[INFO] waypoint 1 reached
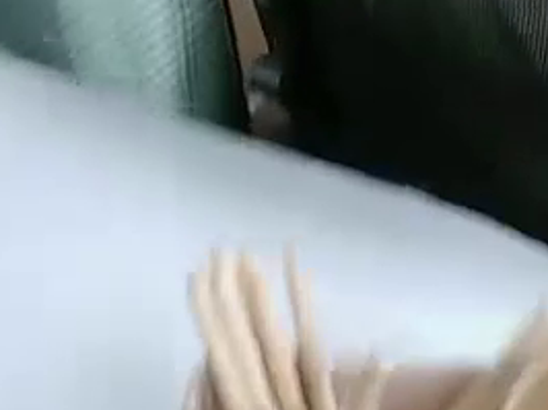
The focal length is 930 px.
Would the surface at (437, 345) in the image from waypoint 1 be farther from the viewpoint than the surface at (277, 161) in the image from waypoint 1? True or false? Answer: False.
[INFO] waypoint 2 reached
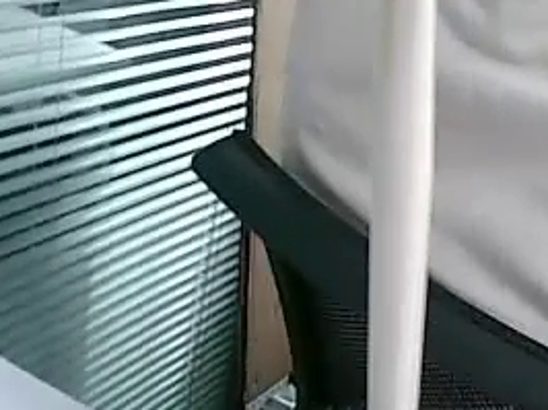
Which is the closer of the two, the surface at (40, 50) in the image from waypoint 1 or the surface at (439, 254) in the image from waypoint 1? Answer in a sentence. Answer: Measured from the camera, the closer of the surface at (40, 50) in the image from waypoint 1 and the surface at (439, 254) in the image from waypoint 1 is the surface at (439, 254) in the image from waypoint 1.
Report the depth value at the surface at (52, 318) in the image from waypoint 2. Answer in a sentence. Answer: As far as I can tell, the surface at (52, 318) in the image from waypoint 2 is 116 cm from the camera.
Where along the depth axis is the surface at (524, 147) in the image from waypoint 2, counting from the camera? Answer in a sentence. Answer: The surface at (524, 147) in the image from waypoint 2 has a depth from the camera of 46 cm.
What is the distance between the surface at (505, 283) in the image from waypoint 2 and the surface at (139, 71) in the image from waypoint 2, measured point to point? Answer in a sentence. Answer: In the real scene, the surface at (505, 283) in the image from waypoint 2 and the surface at (139, 71) in the image from waypoint 2 are separated by 78 cm, point to point.
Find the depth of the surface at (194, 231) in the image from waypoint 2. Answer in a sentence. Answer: Along the camera's viewing axis, the surface at (194, 231) in the image from waypoint 2 is 133 cm out.
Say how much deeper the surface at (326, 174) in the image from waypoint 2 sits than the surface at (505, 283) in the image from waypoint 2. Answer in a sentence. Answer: The range offset of the surface at (326, 174) in the image from waypoint 2 beyond the surface at (505, 283) in the image from waypoint 2 is 8 cm.
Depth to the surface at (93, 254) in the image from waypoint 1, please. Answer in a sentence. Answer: Seen from the camera, the surface at (93, 254) in the image from waypoint 1 lies at a depth of 46 cm.
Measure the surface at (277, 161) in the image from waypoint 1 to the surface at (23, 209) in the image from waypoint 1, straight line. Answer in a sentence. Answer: The distance of the surface at (277, 161) in the image from waypoint 1 from the surface at (23, 209) in the image from waypoint 1 is about 13 cm.
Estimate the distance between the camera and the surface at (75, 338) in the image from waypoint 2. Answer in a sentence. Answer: The surface at (75, 338) in the image from waypoint 2 is at a depth of 120 cm.
